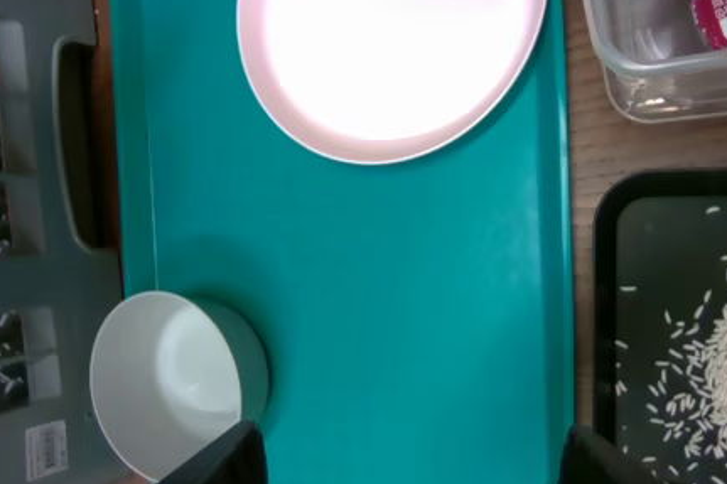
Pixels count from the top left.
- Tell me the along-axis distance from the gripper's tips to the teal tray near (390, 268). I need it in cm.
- roughly 22.3 centimeters
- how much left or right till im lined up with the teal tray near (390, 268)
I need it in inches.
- left: 0.5 inches
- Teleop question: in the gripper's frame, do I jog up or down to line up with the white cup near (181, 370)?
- down
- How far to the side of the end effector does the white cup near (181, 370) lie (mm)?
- left: 162 millimeters
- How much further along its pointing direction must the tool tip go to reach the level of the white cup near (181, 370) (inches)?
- roughly 9.4 inches
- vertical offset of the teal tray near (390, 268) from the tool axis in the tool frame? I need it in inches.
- down: 2.9 inches
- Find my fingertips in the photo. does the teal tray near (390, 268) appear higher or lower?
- higher
